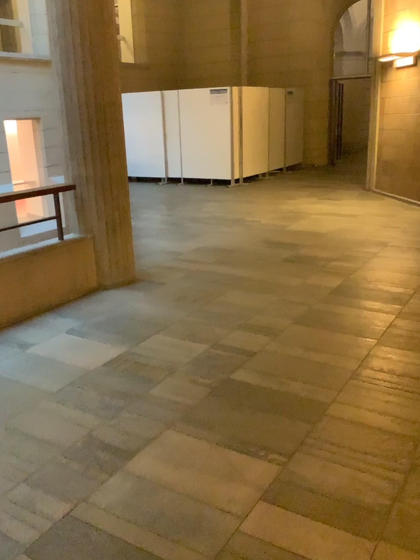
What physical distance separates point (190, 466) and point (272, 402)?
66 centimetres

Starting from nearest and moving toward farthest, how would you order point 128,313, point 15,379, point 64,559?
point 64,559
point 15,379
point 128,313

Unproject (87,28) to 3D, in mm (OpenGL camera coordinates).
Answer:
(-947, 1948, -4168)

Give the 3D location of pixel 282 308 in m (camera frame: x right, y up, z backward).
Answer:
(0.55, -0.21, -4.16)

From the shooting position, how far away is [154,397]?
2938mm

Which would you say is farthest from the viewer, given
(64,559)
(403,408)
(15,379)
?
(15,379)

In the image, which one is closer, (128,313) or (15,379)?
(15,379)

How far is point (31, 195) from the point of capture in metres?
4.14

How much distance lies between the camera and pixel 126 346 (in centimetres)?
360

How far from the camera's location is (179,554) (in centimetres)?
189

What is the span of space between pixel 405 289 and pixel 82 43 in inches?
127

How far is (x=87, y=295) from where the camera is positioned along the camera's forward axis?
15.1ft

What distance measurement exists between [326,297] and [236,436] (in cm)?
204

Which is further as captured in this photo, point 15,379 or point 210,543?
point 15,379

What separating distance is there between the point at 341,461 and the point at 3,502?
1386 millimetres

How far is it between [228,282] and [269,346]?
1330 millimetres

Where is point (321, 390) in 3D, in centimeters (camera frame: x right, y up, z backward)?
(59, -59, -295)

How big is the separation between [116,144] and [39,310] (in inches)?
60.4

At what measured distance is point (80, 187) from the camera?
4.54m

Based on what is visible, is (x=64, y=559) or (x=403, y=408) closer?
(x=64, y=559)

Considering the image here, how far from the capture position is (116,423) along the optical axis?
8.83 feet

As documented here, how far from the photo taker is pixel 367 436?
252 centimetres

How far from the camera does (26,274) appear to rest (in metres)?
4.11
